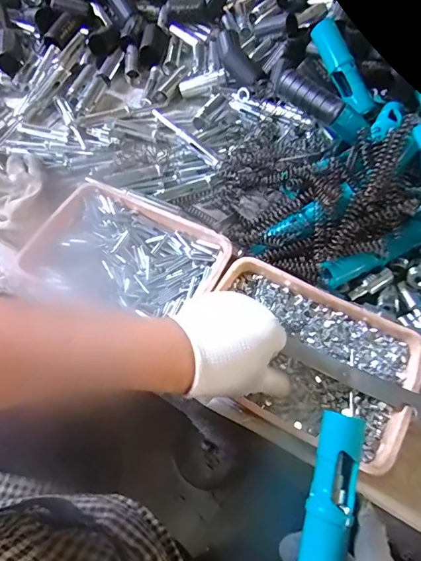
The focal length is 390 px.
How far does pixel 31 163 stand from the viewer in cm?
48.4

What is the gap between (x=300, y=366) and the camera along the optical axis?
0.374 metres

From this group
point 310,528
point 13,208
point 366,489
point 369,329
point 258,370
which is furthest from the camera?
point 13,208

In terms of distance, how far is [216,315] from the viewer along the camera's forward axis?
0.322 meters

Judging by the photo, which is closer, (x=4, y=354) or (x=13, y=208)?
(x=4, y=354)

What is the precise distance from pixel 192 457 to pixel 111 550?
615mm

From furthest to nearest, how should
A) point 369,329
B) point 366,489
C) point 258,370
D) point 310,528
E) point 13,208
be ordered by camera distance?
point 13,208, point 369,329, point 366,489, point 258,370, point 310,528

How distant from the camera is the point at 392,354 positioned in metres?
0.373

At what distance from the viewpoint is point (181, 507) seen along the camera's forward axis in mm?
847

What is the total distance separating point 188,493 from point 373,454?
639 millimetres

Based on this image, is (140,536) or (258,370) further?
(140,536)

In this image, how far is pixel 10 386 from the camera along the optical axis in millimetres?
287

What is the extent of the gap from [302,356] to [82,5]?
2.179 ft

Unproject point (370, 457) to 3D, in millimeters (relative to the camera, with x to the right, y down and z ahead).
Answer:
(137, 152, 336)

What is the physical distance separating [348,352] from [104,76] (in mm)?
531

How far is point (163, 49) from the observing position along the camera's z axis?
620 mm

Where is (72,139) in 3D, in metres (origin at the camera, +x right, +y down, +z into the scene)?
(-0.187, -0.192, 0.533)

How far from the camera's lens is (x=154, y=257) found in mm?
438

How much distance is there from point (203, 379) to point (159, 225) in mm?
218

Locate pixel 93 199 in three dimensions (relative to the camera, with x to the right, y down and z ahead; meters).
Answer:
(-0.137, -0.094, 0.457)

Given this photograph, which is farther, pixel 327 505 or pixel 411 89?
pixel 411 89

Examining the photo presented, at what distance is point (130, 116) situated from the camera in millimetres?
564

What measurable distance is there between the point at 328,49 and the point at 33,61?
43.4cm
